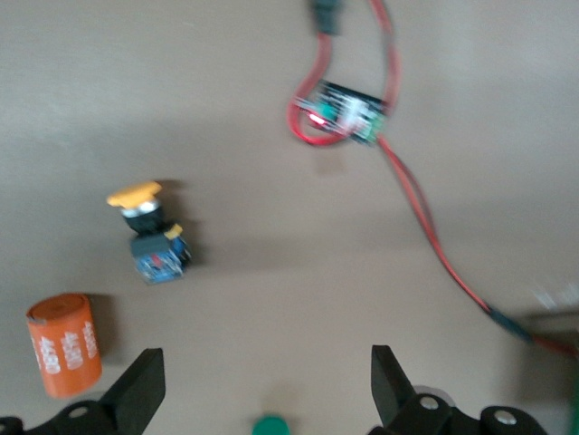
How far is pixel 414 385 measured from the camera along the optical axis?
35.5 cm

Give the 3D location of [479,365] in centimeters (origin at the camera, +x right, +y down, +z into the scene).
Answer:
(18.6, 14.3, 34.5)

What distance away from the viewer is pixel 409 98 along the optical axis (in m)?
0.268

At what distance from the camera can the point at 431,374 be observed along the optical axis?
1.148 ft

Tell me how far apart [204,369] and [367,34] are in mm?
333

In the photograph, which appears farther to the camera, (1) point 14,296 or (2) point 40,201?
(1) point 14,296

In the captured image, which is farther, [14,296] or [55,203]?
[14,296]

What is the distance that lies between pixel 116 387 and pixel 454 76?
286 mm

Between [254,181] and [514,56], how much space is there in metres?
0.218

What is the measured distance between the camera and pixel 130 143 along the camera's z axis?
0.920 ft

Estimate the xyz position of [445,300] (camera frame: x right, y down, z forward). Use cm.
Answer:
(14.2, 7.3, 32.3)

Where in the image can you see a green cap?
(272,426)

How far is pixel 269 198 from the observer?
0.294 metres

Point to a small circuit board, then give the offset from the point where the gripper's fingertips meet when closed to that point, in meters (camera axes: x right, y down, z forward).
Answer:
(348, 112), offset (0.052, -0.143, 0.096)

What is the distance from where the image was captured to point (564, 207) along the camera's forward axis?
295 mm

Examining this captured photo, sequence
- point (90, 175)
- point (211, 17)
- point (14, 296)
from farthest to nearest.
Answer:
point (14, 296) → point (90, 175) → point (211, 17)

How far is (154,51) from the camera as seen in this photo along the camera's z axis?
0.847 feet

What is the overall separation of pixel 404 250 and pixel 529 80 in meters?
0.162

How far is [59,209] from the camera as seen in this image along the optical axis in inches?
11.76
